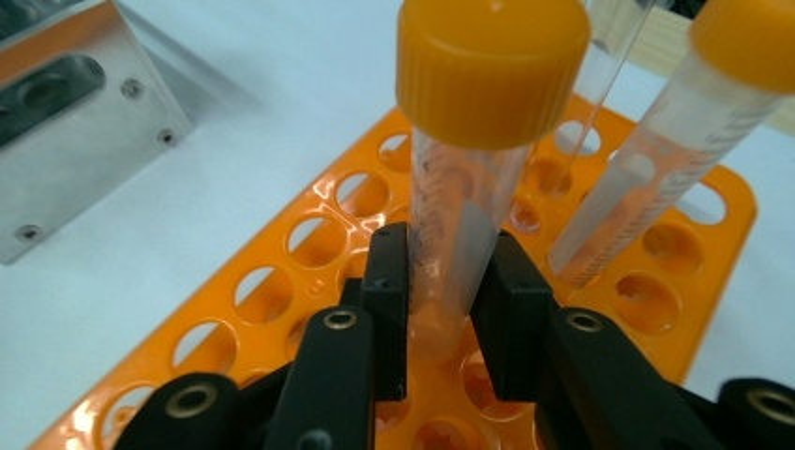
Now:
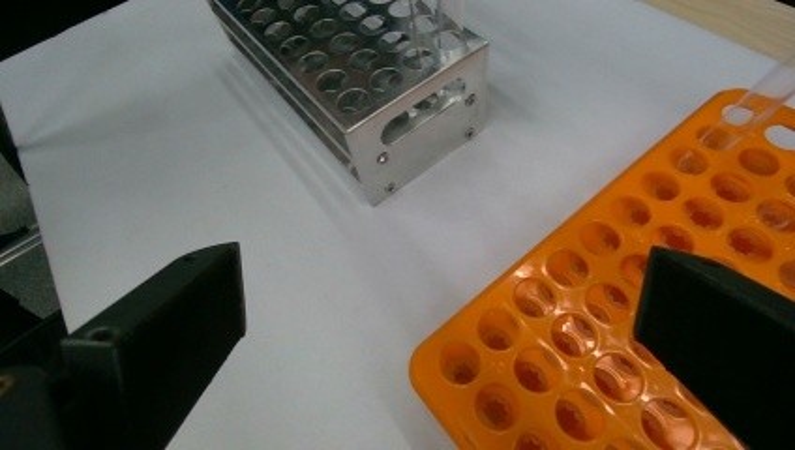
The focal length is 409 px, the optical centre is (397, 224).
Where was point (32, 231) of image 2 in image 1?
out of view
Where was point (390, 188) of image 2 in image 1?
[30, 234]
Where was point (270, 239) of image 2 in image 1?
out of view
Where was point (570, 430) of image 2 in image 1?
out of view
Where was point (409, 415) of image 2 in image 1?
out of view
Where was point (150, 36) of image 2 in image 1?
out of view
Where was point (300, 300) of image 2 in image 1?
out of view
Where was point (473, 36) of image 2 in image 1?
out of view
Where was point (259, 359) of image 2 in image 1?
out of view
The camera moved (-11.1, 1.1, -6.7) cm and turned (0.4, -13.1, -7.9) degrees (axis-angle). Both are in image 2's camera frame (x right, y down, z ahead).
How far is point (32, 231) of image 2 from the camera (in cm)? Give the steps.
In image 1: out of view, so can't triangulate
Depth by eye: about 117.3 cm
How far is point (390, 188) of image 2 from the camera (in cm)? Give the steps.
In image 1: (30, 234)
Lens distortion: small
Corrected for the turn = (30, 234) rotated by (-0.4, 13.1, 7.9) degrees = (173, 198)
Parallax in x = 173 - 390 = -217 px
Pixels from centre = 173 - 397 = -224 px
Depth = (focal length * move right - pixels from centre * move ahead) / parallax = (409 * (-11.1) - (-224) * (-6.7)) / (-217) = (-4539.9 - 1500.8) / (-217) = -6040.7 / (-217) = 27.8 cm
